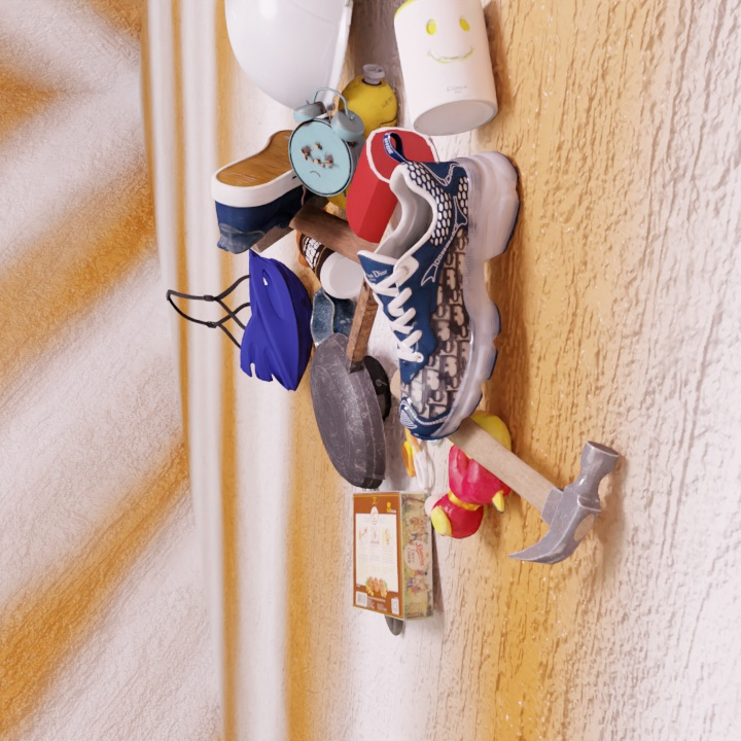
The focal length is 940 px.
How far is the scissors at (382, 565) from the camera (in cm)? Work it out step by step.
Opposite edges: (385, 497), (393, 635)
Real span across the line of sight ≈ 17.9 cm
Span in the image = √((393 - 385)² + (635 - 497)²) = 138 px
Depth = focal length × real span / span in the image = 940 × 17.9 / 138 = 121.9 cm
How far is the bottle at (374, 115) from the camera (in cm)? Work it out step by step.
Opposite edges: (357, 77), (343, 207)
Real span across the line of sight ≈ 15.5 cm
Span in the image = √((357 - 343)² + (207 - 77)²) = 131 px
Depth = focal length × real span / span in the image = 940 × 15.5 / 131 = 111.2 cm
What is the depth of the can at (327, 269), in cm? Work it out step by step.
Opposite edges: (299, 256), (362, 284)
Real span across the line of sight ≈ 9.2 cm
Span in the image = √((362 - 299)² + (284 - 256)²) = 69 px
Depth = focal length × real span / span in the image = 940 × 9.2 / 69 = 125.3 cm
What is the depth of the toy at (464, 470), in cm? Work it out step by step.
Opposite edges: (495, 415), (455, 538)
Real span across the line of sight ≈ 12.5 cm
Span in the image = √((495 - 455)² + (538 - 415)²) = 129 px
Depth = focal length × real span / span in the image = 940 × 12.5 / 129 = 91.1 cm
